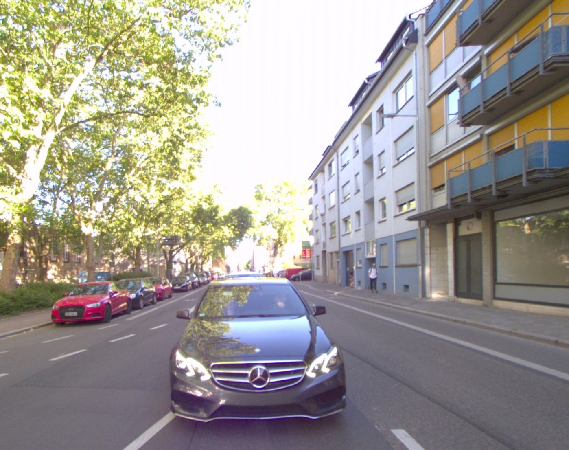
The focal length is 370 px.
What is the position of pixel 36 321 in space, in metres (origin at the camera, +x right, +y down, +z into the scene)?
(-9.24, 3.52, 12.32)

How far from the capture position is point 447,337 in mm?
9398

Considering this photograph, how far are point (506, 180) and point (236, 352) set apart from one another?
10.2 meters

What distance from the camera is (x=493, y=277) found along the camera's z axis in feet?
45.4

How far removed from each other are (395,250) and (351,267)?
9900mm

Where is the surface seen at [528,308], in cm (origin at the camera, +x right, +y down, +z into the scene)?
(732, 262, 1216)

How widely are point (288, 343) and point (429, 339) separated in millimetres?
6385

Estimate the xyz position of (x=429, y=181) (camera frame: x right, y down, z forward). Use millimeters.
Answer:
(6397, -1865, 18381)

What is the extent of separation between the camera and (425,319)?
12950 millimetres

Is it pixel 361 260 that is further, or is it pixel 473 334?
pixel 361 260

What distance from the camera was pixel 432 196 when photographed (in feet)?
59.7

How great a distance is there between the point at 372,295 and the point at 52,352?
17553mm

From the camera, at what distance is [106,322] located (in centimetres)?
1139

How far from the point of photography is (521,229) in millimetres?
14047

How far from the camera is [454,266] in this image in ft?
52.5

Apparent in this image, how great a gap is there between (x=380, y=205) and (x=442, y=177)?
7.08m

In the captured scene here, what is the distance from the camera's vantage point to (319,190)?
42674 mm

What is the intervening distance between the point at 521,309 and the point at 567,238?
3.57 metres

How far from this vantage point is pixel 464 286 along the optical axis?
15378mm

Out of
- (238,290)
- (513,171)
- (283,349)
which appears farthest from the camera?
(513,171)

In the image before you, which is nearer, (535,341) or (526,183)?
(535,341)

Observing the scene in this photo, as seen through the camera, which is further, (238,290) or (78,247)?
(78,247)

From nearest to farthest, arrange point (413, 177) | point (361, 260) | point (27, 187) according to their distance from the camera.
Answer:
point (27, 187), point (413, 177), point (361, 260)
